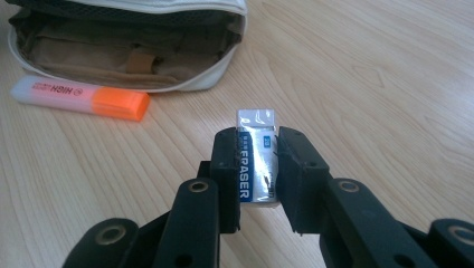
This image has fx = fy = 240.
the orange highlighter seen at (79, 97) est. width - 2.6 centimetres
the orange highlighter seen at (79, 97) long side - 11.8 centimetres
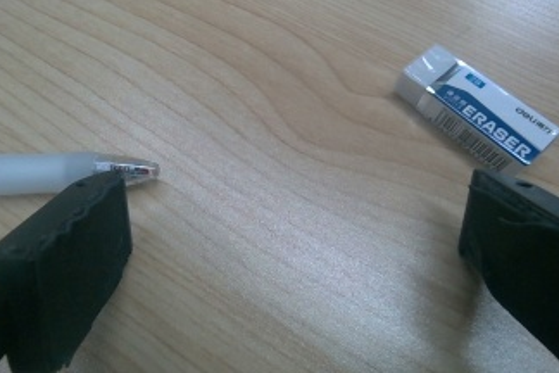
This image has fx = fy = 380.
the small eraser seen at (499, 128) est. width - 2.1 centimetres
the small eraser seen at (499, 128) long side - 4.4 centimetres
